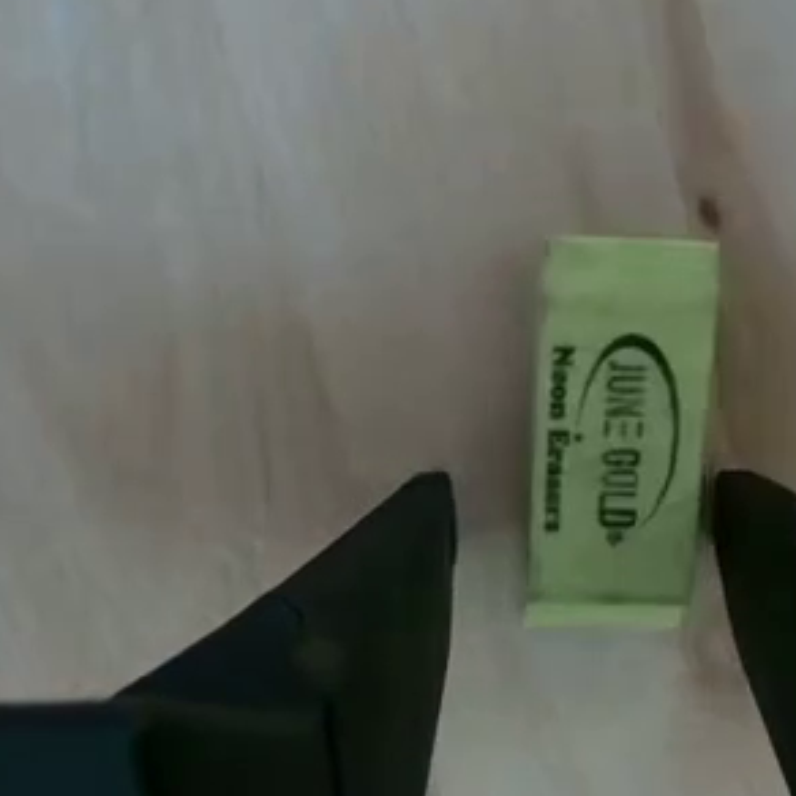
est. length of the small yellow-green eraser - 0.044m
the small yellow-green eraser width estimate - 0.019m
